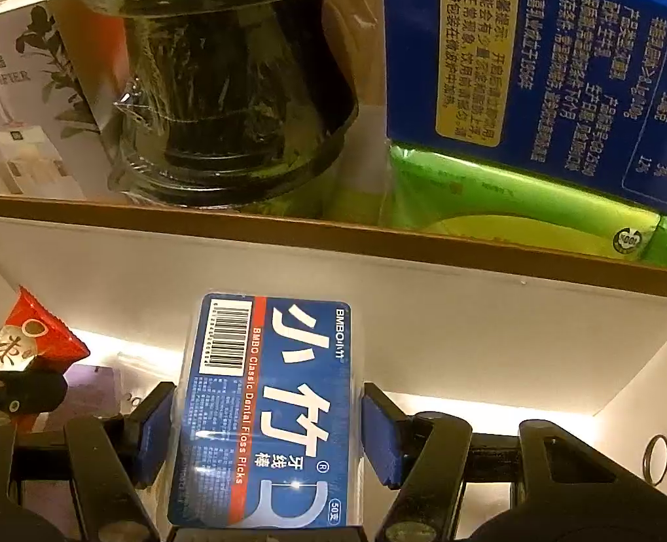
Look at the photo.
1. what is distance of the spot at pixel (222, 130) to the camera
20.6 cm
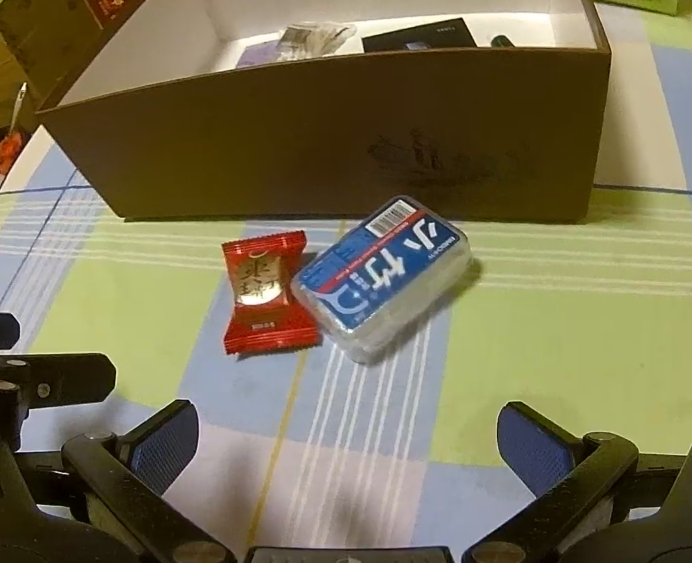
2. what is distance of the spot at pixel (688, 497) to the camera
6.0 cm
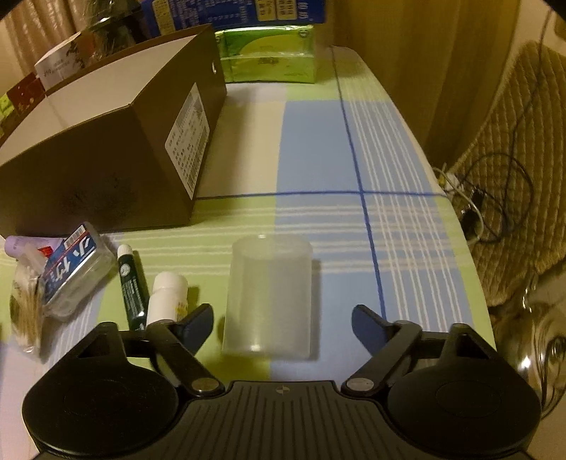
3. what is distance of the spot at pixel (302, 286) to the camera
18.2 cm
